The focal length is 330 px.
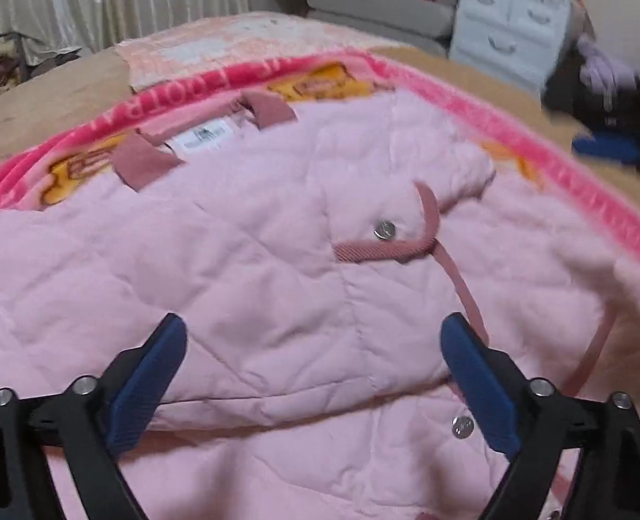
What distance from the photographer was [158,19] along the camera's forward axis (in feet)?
5.887

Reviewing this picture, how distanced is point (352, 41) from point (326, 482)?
3.289 feet

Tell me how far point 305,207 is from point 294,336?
91mm

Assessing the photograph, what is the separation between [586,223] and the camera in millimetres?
283

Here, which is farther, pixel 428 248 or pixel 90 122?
pixel 90 122

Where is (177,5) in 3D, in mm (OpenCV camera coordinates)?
(-1101, -1930, 1806)

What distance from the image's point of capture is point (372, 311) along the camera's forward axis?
187 mm

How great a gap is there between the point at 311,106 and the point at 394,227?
0.958ft

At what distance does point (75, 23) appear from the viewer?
55.56 inches

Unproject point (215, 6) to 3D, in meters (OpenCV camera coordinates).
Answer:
(-0.840, -2.020, 1.983)

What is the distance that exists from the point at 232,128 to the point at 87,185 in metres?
0.197

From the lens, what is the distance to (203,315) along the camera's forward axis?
17.0 centimetres

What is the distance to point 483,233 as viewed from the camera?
276mm

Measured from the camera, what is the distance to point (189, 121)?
1.341 feet

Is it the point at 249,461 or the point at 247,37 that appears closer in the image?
the point at 249,461

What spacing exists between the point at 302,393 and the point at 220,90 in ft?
1.790

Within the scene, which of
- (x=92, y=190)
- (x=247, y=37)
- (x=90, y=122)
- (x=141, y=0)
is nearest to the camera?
(x=92, y=190)

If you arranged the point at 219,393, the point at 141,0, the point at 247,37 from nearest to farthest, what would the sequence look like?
the point at 219,393 → the point at 247,37 → the point at 141,0

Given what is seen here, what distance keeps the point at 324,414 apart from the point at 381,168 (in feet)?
0.727

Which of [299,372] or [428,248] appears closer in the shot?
[299,372]

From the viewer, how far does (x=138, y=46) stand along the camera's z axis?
956 mm

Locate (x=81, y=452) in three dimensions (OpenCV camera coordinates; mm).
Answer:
(-46, 39, 44)

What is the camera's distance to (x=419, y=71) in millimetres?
616
